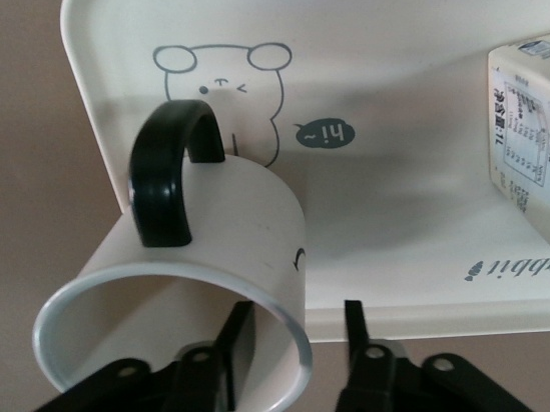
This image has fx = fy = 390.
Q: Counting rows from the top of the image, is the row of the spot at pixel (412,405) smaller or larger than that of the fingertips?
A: larger
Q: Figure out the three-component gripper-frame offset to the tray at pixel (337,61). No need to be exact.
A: right 16 millimetres, then up 112 millimetres, then forward 16 millimetres
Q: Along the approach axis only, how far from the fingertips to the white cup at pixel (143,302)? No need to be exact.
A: about 16 millimetres
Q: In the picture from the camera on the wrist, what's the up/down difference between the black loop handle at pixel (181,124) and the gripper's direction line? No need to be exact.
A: up 82 millimetres
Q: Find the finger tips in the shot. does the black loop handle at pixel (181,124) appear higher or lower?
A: higher
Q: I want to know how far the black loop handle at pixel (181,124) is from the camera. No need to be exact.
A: about 127 millimetres
